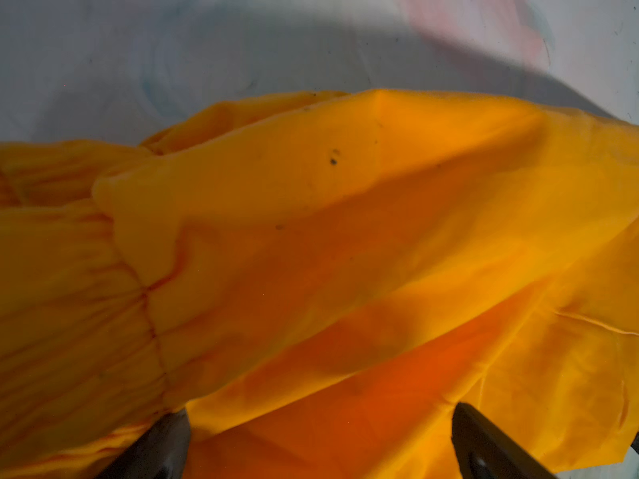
Depth-wise, of the point at x=526, y=34 and the point at x=425, y=76, the nearer is the point at x=425, y=76.
In the comparison between the point at x=135, y=403 and the point at x=558, y=43, the closer to the camera is the point at x=135, y=403.
The point at x=558, y=43 lies at a distance from the point at x=135, y=403 of about 33 cm.
From the viewpoint of this photo, the point at x=302, y=79 is 13 cm away.
The point at x=548, y=412 has a depth from the camera of 20 cm.
Looking through the camera, the point at x=529, y=412 is about 19 cm away.
The distance from the point at x=302, y=79 to the point at x=529, y=412 is 26 cm.
distance from the point at x=548, y=412 to the point at x=526, y=34 is roughly 26 cm
